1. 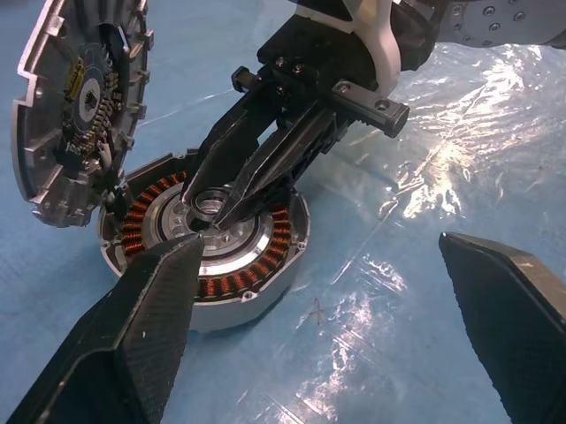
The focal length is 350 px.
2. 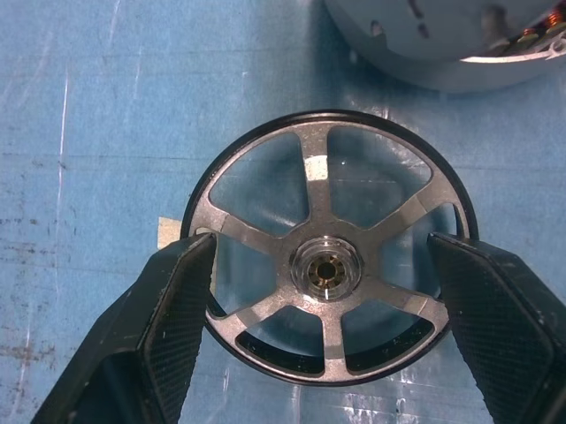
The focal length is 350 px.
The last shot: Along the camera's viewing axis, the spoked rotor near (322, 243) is 10 cm out.
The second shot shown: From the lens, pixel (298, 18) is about 12 cm away.
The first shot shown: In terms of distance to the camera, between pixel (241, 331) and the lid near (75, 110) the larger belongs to pixel (241, 331).
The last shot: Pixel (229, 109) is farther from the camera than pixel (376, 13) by 5 cm.
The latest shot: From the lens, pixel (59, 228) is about 15 cm away.
